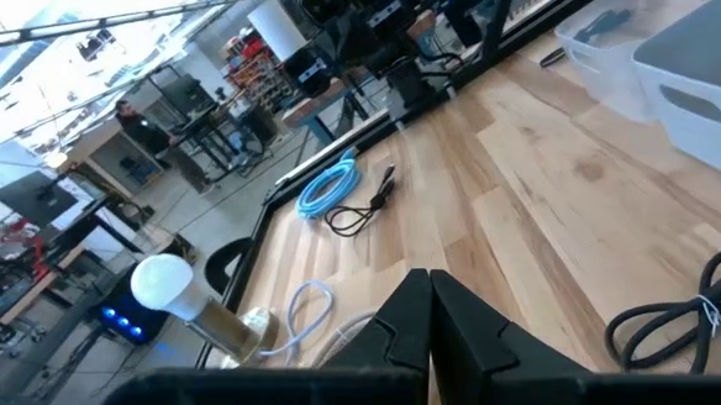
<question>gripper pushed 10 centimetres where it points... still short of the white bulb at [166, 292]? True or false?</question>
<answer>true</answer>
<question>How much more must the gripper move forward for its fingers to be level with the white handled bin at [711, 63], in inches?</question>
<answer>about 9.5 inches</answer>
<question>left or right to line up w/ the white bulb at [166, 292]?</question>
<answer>left</answer>
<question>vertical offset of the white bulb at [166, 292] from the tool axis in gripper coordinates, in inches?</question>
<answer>down: 5.8 inches</answer>
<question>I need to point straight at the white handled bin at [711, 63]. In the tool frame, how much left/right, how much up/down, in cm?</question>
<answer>right: 23.8 centimetres, up: 6.9 centimetres</answer>
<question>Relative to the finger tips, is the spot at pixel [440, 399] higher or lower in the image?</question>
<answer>lower</answer>
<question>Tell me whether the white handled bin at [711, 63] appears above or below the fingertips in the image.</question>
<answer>above</answer>
